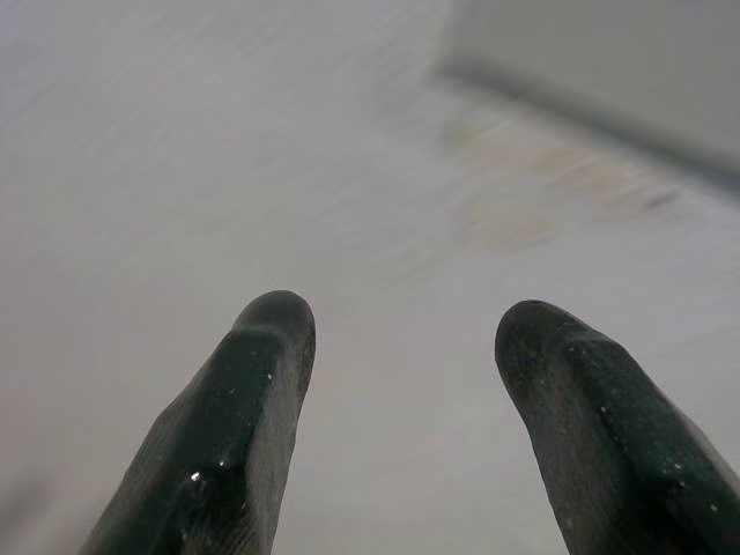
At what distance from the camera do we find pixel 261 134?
0.133 meters

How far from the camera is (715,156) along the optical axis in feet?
0.454

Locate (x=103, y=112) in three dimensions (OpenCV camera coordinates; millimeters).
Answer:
(-74, -45, 128)

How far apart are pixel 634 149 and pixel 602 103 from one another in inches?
0.76

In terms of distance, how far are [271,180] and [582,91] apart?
0.091 m

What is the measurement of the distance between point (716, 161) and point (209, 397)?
0.505ft

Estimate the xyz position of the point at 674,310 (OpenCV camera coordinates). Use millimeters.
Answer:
(112, 13, 174)

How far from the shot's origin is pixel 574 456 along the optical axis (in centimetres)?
6.8

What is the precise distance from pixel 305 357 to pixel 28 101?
106mm

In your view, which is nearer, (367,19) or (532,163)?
(367,19)

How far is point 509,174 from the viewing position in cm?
14.1

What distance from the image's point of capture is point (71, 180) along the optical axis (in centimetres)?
13.9

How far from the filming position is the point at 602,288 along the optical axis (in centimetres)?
16.8

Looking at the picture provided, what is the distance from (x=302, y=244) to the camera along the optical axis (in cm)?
15.5

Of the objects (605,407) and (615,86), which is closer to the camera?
(605,407)

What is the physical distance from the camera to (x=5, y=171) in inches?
5.37

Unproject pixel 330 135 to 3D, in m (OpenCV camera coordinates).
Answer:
(-0.012, -0.040, 0.134)

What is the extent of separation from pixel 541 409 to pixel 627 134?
0.093 m

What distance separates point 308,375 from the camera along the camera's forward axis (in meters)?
0.099

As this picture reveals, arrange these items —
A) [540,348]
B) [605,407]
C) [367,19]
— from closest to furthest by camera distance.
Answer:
[605,407] → [540,348] → [367,19]

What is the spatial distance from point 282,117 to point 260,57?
0.016 m

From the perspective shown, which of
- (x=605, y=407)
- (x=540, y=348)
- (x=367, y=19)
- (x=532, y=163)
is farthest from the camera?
(x=532, y=163)

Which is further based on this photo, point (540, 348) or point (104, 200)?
point (104, 200)
